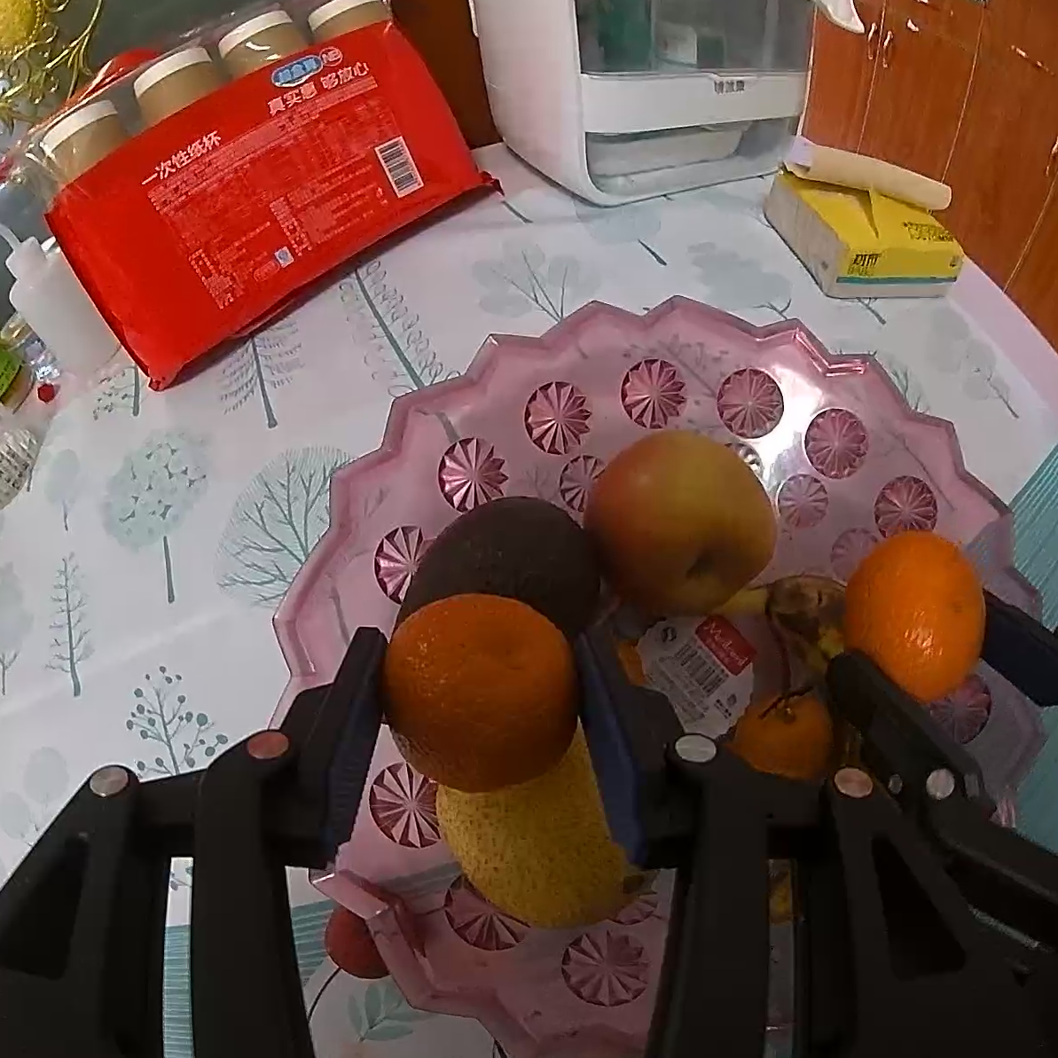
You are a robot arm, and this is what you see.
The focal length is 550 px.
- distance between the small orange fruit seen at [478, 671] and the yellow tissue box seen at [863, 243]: 35 cm.
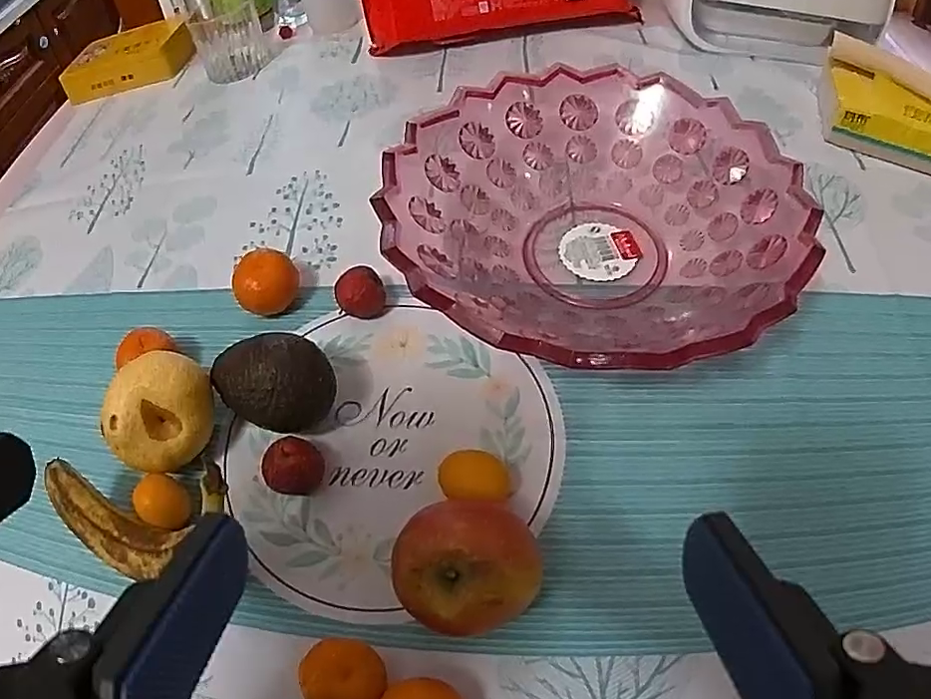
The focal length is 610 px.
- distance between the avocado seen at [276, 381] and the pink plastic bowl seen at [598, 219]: 25 cm.
